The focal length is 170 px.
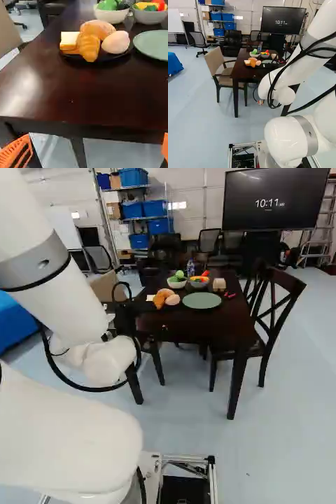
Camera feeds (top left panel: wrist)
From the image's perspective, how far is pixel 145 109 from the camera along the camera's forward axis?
1.110 ft

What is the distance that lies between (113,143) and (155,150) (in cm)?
28.3

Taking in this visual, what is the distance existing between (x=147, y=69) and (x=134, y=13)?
426 millimetres

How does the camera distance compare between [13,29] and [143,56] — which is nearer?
[143,56]

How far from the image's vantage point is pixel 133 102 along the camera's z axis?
14.04 inches

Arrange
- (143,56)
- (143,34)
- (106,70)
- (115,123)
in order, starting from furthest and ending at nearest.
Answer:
(143,34) > (143,56) > (106,70) > (115,123)

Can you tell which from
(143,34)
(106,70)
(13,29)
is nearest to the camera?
(106,70)

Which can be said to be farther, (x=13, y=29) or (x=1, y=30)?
(x=13, y=29)

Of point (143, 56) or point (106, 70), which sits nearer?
point (106, 70)

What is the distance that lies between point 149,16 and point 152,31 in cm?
10.9

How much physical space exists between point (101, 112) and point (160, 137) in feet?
0.413

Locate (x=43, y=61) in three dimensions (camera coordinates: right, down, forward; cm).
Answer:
(-12.2, -6.6, 53.1)

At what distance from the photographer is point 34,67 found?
0.504 m

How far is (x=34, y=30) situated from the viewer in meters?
3.168

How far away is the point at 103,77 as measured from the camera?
44.2 centimetres

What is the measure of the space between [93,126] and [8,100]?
0.205m

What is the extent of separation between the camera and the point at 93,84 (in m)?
0.423

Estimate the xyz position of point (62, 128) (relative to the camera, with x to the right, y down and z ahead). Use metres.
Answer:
(-0.044, 0.090, 0.337)

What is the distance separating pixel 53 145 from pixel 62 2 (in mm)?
2321

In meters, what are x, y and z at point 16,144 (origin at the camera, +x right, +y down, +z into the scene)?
(-0.063, 0.056, 0.155)

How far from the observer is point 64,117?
334 mm

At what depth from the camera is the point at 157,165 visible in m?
0.949

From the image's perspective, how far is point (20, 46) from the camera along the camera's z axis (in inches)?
42.59
